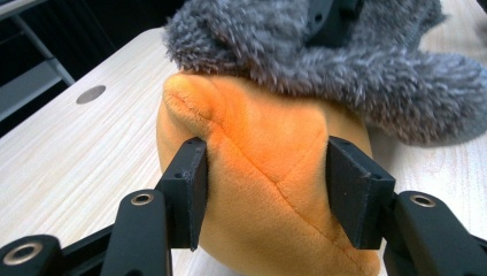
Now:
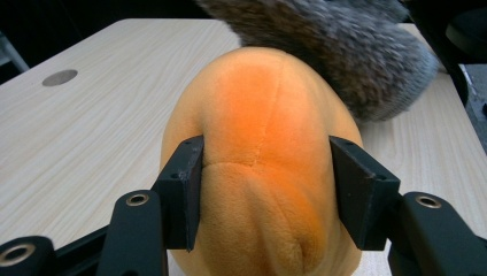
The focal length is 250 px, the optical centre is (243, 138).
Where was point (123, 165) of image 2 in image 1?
[144, 178]
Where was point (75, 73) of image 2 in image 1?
[103, 88]
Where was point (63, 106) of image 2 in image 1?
[93, 122]
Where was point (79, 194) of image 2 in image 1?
[105, 209]
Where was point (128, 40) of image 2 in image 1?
[150, 50]
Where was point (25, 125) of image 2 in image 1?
[62, 143]
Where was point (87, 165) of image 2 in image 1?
[112, 179]
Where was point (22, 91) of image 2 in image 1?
[60, 110]
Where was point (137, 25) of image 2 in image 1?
[158, 34]
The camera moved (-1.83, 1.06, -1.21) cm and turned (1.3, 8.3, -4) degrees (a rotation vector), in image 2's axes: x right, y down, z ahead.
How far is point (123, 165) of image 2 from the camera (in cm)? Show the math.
In image 1: (144, 178)
Lens distortion: small
Corrected for the turn = (144, 178) rotated by (-1.3, -8.3, 4) degrees = (96, 178)
Shift in x = 96 − 123 = -27 px
Pixels from centre = 96 − 243 = -147 px
Depth = (focal length × move right − pixels from centre × move ahead) ÷ shift = (250 × (-1.83) − (-147) × (-1.21)) ÷ (-27) = (-457.5 − 177.87) ÷ (-27) = -635.37 ÷ (-27) = 23.5 cm
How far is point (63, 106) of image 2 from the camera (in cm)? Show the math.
In image 1: (93, 122)
Lens distortion: small
Corrected for the turn = (93, 122) rotated by (-1.3, -8.3, 4) degrees = (41, 113)
Shift in x = 41 − 63 = -22 px
Pixels from centre = 41 − 243 = -202 px
Depth = (focal length × move right − pixels from centre × move ahead) ÷ shift = (250 × (-1.83) − (-202) × (-1.21)) ÷ (-22) = (-457.5 − 244.42) ÷ (-22) = -701.92 ÷ (-22) = 31.9 cm
